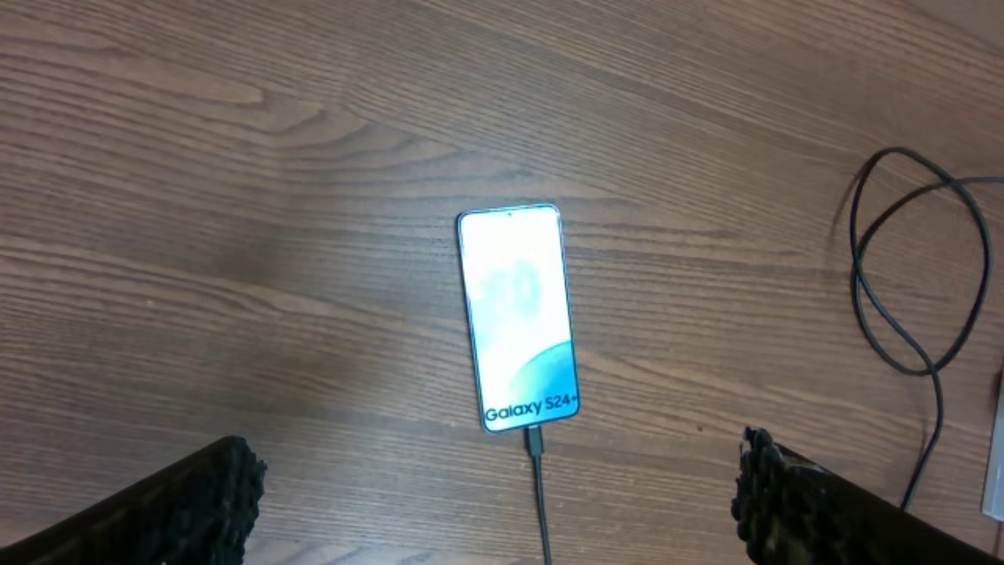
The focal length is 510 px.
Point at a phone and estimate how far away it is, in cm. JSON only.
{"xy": [510, 236], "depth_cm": 36.0}
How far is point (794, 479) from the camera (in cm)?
8.1
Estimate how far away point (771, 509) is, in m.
0.087
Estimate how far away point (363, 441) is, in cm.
34.6
